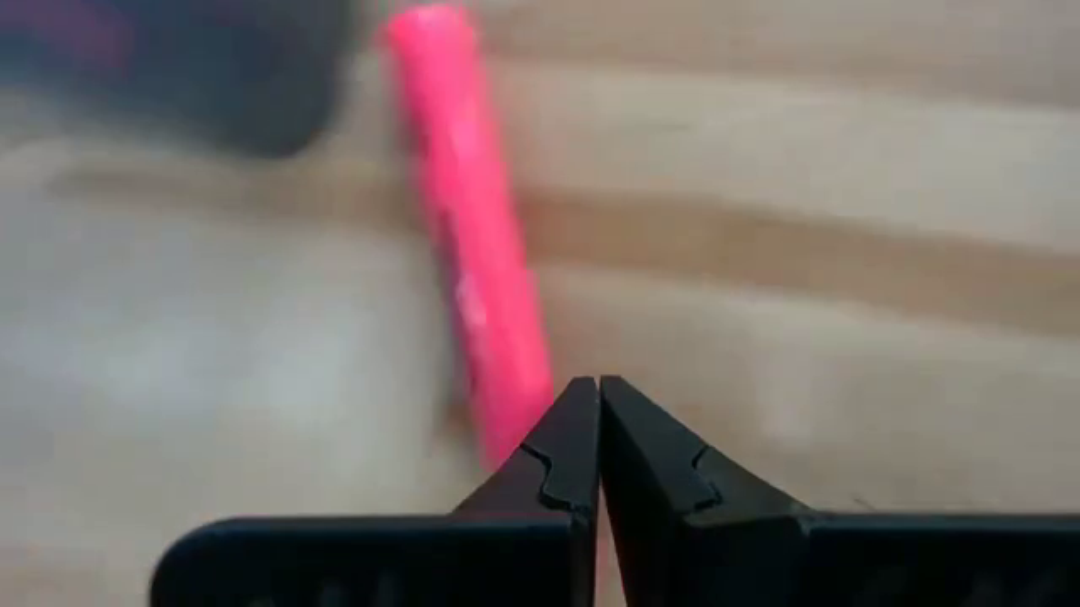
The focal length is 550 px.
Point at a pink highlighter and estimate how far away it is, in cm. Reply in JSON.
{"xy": [475, 228], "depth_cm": 11.6}
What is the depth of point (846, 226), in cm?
11.1
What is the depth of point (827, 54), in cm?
11.3
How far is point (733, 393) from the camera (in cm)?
11.3
